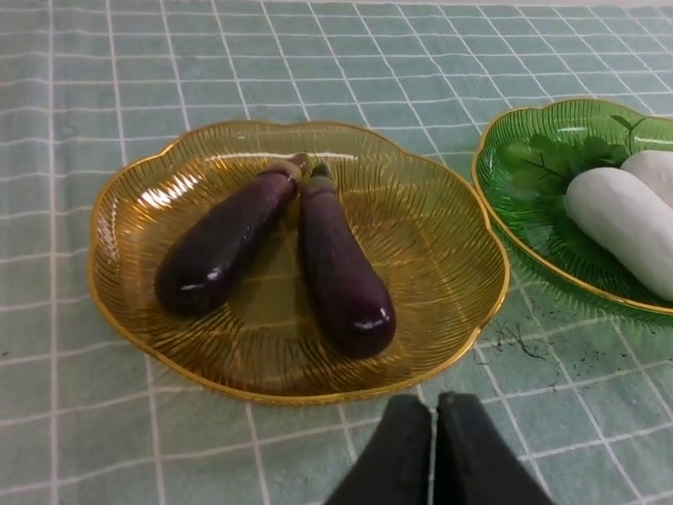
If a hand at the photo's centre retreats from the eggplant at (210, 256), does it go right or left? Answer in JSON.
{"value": "right"}
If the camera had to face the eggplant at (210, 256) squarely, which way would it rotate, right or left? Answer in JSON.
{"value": "left"}
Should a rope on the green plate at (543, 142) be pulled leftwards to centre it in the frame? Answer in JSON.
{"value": "yes"}
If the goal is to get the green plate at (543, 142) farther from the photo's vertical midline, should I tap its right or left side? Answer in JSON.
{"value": "left"}
